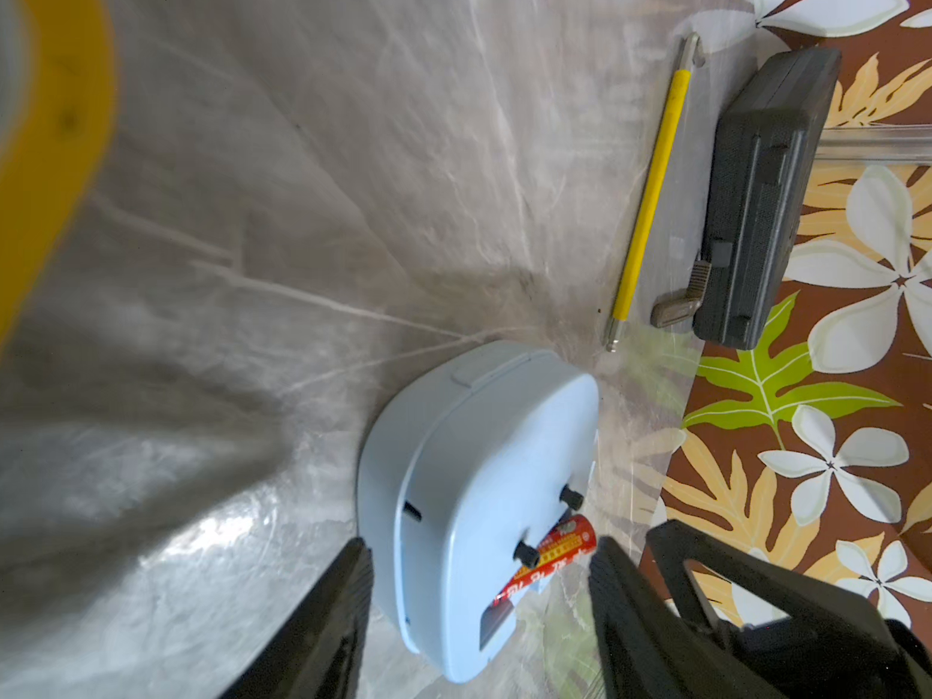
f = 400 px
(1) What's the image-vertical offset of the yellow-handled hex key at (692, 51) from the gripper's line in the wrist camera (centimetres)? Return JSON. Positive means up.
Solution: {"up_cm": 12.1}
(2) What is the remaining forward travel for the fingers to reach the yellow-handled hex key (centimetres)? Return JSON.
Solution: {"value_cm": 22.1}
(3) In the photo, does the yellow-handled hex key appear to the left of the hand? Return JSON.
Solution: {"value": false}
